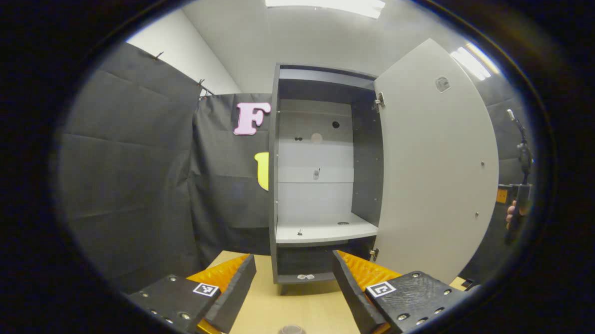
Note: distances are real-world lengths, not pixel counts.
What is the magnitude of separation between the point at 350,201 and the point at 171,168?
107.8 cm

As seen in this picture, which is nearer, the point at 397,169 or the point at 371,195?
the point at 397,169

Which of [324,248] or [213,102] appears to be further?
[213,102]

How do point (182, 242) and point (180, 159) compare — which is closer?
point (182, 242)

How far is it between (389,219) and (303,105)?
64.0 cm

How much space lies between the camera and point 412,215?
311 millimetres

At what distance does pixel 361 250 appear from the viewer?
54.1 centimetres

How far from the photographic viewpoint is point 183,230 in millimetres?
780

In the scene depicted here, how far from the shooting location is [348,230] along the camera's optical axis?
46.7cm

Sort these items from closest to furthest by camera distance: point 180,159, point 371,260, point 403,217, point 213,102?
point 403,217
point 371,260
point 180,159
point 213,102

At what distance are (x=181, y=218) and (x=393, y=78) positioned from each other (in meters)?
1.337

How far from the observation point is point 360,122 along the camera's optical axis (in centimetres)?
63.1

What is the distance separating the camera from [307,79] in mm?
448

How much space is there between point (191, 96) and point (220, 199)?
98.1 centimetres

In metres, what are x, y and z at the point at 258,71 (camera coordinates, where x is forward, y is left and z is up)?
(2.283, 0.679, 1.923)

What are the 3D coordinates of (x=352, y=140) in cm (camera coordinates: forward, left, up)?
(70.7, -25.9, 14.1)

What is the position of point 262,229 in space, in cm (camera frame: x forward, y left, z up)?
(97.9, 23.4, -47.3)

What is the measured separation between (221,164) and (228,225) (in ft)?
1.568

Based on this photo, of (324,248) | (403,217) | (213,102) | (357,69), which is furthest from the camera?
(357,69)

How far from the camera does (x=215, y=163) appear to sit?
1005 mm

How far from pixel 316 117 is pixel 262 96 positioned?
0.772m

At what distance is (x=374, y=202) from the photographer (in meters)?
0.510

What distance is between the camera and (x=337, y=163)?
2.290 ft
